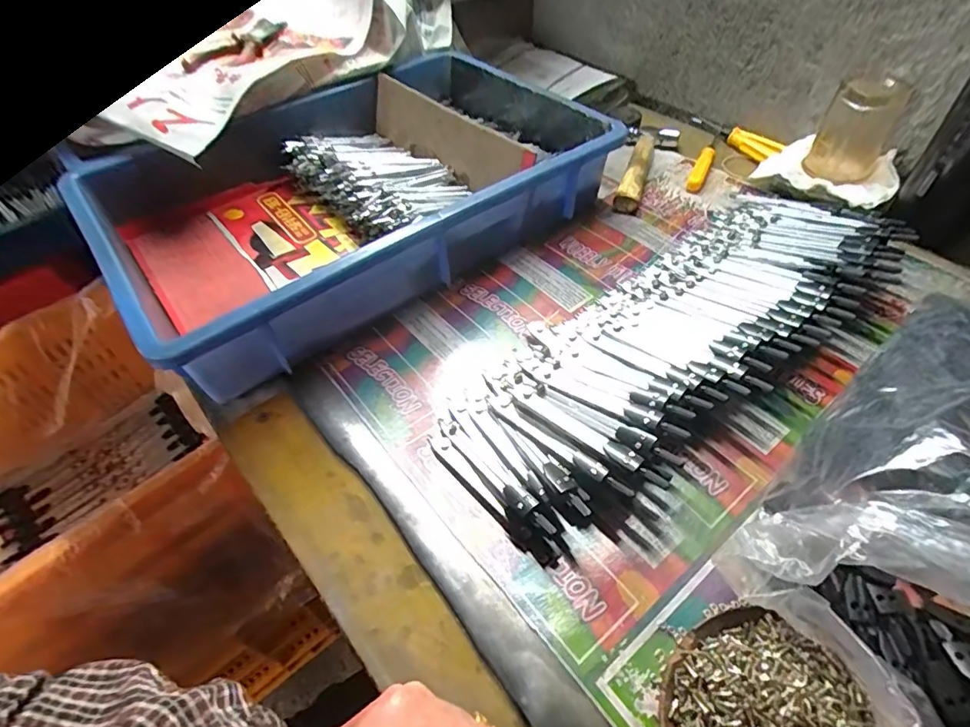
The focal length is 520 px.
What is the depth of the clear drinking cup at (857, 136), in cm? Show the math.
Opposite edges: (885, 74), (831, 183)
Real span ≈ 11.2 cm
Span in the image = √((885 − 831)² + (183 − 74)²) = 122 px
Depth = focal length × real span / span in the image = 520 × 11.2 / 122 = 47.7 cm
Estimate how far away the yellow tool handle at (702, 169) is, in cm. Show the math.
Opposite edges: (710, 145), (690, 193)
Real span ≈ 5.5 cm
Span in the image = √((710 − 690)² + (193 − 145)²) = 52 px
Depth = focal length × real span / span in the image = 520 × 5.5 / 52 = 55.0 cm
